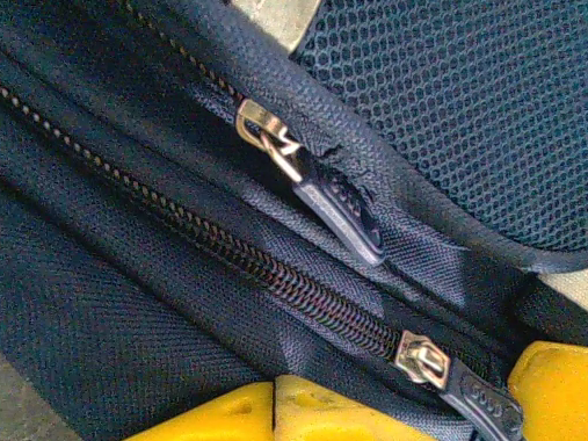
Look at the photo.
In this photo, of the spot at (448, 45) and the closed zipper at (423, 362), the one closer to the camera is the spot at (448, 45).
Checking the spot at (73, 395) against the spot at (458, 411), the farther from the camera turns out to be the spot at (458, 411).
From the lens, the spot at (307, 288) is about 8.8 centimetres away.
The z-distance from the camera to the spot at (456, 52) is 7.4 centimetres.
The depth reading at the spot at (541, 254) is 8.6 centimetres.
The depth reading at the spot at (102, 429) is 7.5 centimetres.
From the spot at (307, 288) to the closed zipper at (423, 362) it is 3.1 centimetres.
